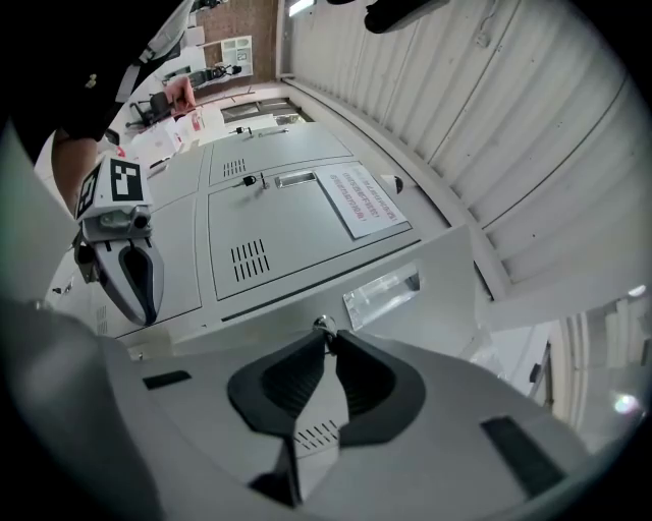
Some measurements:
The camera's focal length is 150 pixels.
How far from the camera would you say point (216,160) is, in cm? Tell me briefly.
I'd estimate 35.9 centimeters.
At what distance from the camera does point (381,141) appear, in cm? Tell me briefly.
126.6 centimeters, roughly.
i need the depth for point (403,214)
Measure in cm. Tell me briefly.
It's roughly 34.6 centimeters from the lens.
